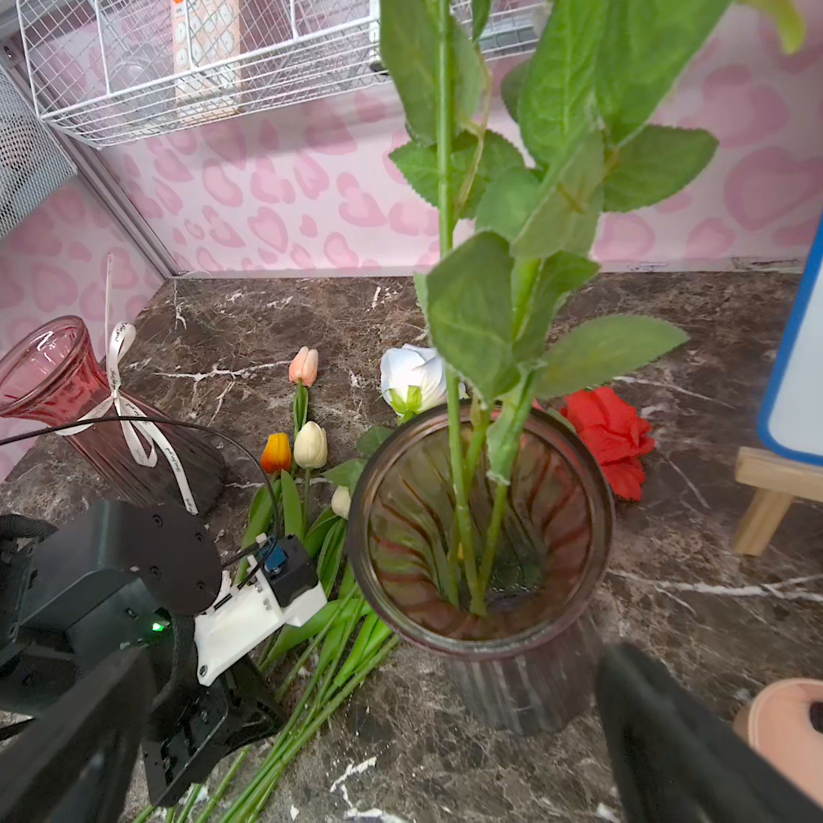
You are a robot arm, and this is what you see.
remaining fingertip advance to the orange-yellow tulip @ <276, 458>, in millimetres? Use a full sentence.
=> The gripper's remaining advance to be level with the orange-yellow tulip @ <276, 458> is 353 millimetres.
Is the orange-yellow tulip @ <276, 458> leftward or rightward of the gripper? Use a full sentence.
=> In the photo, the orange-yellow tulip @ <276, 458> is found to the left of the gripper.
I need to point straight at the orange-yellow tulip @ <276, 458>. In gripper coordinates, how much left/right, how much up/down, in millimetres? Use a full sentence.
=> Aligning the claw with the orange-yellow tulip @ <276, 458> in the gripper frame takes 98 millimetres left and 170 millimetres down.
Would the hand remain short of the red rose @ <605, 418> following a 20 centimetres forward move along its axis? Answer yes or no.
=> yes
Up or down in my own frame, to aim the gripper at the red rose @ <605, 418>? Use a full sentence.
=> For pointing at the red rose @ <605, 418>, the required vertical shift in the gripper frame is down.
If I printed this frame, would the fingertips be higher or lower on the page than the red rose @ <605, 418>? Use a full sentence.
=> In the frame, the fingertips appear lower than the red rose @ <605, 418>.
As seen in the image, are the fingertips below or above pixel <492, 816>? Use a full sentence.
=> The fingertips appear above pixel <492, 816> in the image.
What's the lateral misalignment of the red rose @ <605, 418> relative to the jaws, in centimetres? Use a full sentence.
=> The sideways correction needed to align the end effector with the red rose @ <605, 418> is 18.2 centimetres right.
